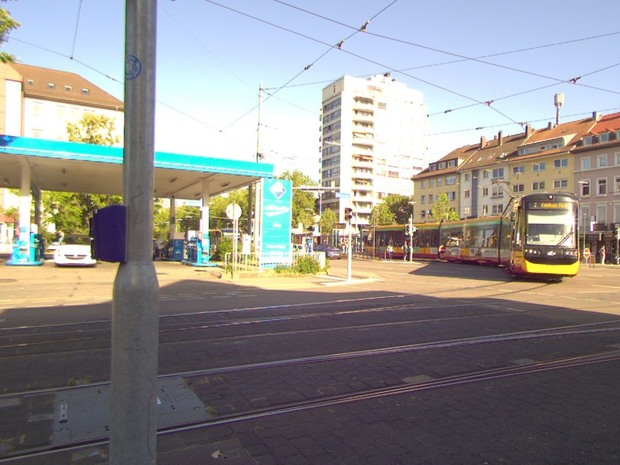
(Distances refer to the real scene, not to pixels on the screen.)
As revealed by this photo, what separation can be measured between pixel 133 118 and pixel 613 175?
6746 cm

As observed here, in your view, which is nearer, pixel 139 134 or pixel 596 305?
pixel 139 134

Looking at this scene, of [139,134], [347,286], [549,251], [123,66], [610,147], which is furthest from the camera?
[610,147]

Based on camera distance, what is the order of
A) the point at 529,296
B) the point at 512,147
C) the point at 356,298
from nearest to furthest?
1. the point at 356,298
2. the point at 529,296
3. the point at 512,147

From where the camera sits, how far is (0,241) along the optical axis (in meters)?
43.1

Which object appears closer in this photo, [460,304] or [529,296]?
[460,304]

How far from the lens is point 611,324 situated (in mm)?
7847

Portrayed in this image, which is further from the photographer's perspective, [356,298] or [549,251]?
[549,251]

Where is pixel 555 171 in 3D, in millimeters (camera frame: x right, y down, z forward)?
(34382, -8140, 63470)

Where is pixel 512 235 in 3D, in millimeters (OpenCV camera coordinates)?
(8481, 144, 19019)

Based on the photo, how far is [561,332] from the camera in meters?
6.96

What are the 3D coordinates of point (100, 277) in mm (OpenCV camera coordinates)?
(-7256, 1496, 16726)

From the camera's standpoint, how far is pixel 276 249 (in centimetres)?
1999

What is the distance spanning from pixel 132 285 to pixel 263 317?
7.92 m

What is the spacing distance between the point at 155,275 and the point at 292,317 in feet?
36.0

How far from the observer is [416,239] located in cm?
4271

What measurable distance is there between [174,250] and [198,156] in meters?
11.1

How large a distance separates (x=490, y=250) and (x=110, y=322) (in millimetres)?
27196

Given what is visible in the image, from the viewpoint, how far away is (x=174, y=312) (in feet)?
28.8

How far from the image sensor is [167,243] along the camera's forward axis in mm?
32649

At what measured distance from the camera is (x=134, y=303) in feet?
34.1

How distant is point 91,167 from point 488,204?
209 ft

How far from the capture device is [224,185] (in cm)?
3056
